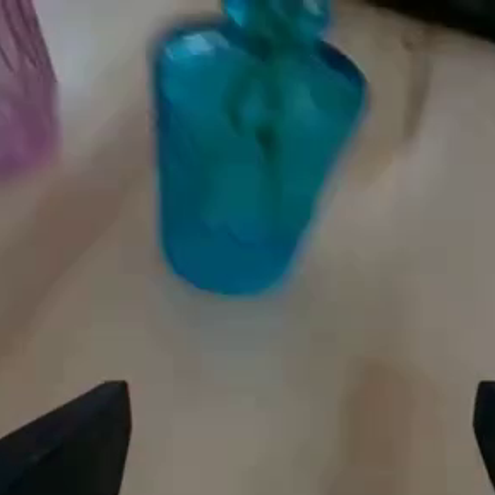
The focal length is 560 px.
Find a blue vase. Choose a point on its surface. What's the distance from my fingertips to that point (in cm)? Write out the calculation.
Where the fingertips would meet: at (310, 410), depth ≈ 11.0 cm
Blue vase: at (261, 88), depth ≈ 16.5 cm
Ahead = object depth − fingertip depth = 16.5 − 11.0 = 5.5 cm
Right of the fingertips ≈ -0.9 cm
Down from the fingertips ≈ -8.6 cm
Distance = √(ahead² + right² + down²) = √(5.5² + (-0.9)² + (-8.6)²) = 10.2 cm
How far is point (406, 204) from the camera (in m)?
0.278
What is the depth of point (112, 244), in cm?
22.2
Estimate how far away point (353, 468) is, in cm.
17.6
